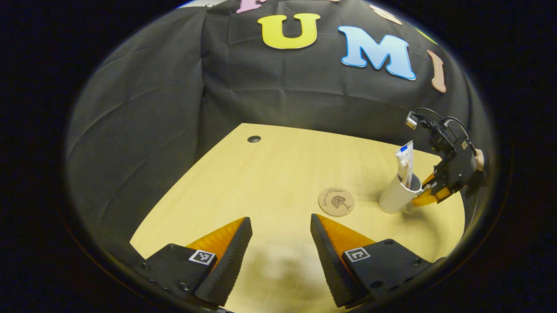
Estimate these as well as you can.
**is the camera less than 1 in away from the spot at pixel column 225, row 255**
nope

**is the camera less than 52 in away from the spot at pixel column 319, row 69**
yep

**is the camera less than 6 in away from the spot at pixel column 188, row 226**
nope

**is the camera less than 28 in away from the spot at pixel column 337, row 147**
yep

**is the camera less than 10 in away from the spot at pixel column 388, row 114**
nope

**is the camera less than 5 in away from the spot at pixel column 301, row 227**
nope

